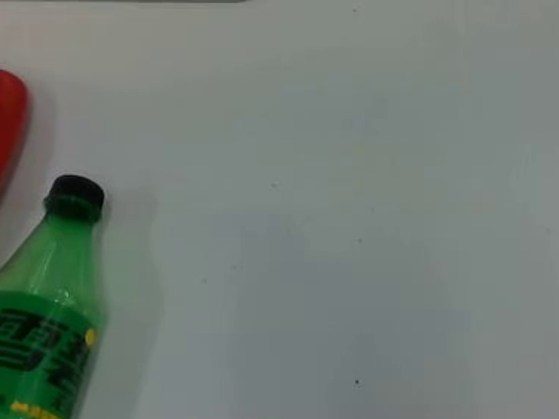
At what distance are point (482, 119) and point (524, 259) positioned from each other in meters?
0.105

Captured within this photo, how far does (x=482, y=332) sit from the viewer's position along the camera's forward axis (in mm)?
492

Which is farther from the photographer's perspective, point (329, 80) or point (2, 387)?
point (329, 80)

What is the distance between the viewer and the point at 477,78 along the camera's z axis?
59.5 cm

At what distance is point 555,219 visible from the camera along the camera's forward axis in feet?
1.742

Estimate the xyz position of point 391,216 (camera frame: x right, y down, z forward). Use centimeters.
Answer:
(6.7, 0.4, 53.8)

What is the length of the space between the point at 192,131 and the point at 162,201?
56mm

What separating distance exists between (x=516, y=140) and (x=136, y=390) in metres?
0.277

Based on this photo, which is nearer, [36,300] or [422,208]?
[36,300]

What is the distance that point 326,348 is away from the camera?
19.37 inches

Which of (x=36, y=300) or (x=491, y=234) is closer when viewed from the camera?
(x=36, y=300)

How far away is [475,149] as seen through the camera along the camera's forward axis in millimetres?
562

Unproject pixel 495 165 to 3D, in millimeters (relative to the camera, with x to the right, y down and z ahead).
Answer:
(133, -27, 554)

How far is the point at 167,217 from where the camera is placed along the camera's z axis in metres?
0.546

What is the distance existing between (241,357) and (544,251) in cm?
18.5

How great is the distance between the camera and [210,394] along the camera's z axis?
1.578ft

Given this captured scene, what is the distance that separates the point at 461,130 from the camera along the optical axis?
57.2 centimetres

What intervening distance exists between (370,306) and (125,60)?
247 mm

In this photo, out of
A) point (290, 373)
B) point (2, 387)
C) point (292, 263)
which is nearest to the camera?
point (2, 387)

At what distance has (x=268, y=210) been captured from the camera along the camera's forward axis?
0.545 m

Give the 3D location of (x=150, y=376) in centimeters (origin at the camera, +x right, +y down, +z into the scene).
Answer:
(-6.9, 9.0, 48.9)

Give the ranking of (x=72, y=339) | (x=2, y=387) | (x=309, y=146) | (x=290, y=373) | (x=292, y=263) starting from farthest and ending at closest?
(x=309, y=146) > (x=292, y=263) > (x=290, y=373) > (x=72, y=339) > (x=2, y=387)

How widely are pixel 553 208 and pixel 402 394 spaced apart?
0.500ft
